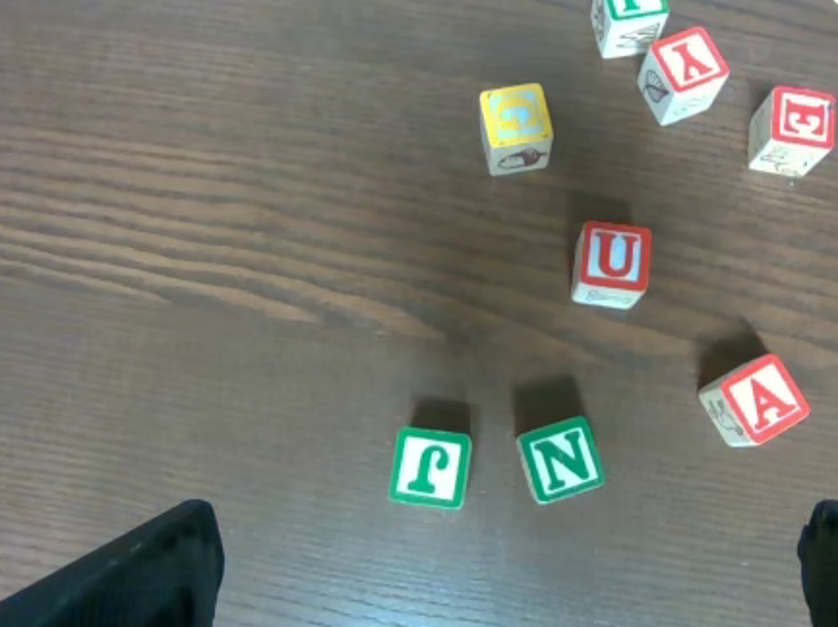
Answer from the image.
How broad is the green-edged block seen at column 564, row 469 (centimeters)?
Roughly 3.1 centimetres.
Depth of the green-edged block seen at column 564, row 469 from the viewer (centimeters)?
Maybe 25.6 centimetres.
